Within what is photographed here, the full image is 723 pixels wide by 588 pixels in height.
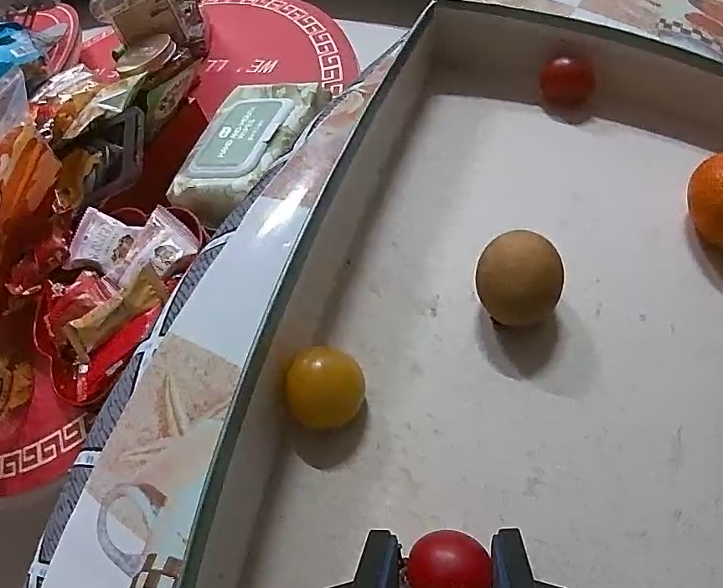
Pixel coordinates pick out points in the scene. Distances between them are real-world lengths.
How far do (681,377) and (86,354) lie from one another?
392 mm

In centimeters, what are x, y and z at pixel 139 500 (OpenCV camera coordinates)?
(-7.3, 6.1, 14.5)

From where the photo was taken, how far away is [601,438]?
12.5cm

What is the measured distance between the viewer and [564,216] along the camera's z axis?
0.541 feet

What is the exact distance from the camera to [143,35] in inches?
21.59

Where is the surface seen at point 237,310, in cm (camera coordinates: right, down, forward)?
(-4.2, 0.4, 17.3)

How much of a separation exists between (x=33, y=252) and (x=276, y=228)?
337 mm

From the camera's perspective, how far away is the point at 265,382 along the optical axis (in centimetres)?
12.6

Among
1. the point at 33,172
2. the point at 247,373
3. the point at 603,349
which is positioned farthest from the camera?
the point at 33,172

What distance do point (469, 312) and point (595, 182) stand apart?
7.3 centimetres

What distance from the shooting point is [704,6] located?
24.2 cm

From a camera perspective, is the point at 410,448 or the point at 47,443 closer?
the point at 410,448

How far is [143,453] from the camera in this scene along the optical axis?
154 mm

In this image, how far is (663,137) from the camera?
7.15 inches

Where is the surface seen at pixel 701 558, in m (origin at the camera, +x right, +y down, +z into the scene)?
(0.090, 0.067, 0.102)

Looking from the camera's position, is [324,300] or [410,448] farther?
[324,300]

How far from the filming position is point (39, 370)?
0.43 meters

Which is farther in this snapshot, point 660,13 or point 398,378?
point 660,13

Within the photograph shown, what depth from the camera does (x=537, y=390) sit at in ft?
0.44

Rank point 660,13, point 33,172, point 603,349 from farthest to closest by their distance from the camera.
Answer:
point 33,172 > point 660,13 > point 603,349

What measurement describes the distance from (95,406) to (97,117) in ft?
0.88

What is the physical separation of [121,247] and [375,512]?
0.35m

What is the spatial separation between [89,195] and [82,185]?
0.02 m
